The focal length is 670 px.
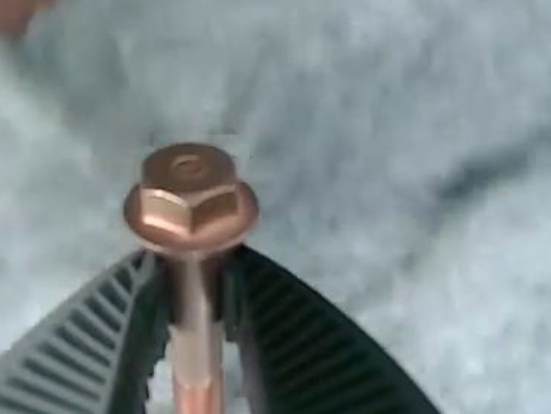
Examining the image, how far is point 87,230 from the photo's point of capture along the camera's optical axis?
0.399 feet

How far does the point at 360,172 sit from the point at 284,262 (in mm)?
24

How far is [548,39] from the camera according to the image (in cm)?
10.8

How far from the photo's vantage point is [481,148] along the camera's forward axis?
4.67 inches

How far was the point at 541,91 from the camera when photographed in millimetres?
114

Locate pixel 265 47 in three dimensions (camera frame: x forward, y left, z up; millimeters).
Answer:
(105, 2, 25)

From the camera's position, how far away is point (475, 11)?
0.341 ft

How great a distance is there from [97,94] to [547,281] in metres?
0.094

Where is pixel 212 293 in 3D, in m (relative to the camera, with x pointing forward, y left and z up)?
(0.118, 0.011, -0.015)

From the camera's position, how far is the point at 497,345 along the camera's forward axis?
14.6cm

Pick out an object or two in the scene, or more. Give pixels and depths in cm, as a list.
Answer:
- copper bolt (191, 205): 10.2 cm

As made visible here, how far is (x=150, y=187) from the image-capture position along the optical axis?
0.103 m

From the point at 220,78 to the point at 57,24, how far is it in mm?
26

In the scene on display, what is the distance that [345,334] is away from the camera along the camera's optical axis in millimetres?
102

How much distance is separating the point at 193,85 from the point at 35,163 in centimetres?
3.1
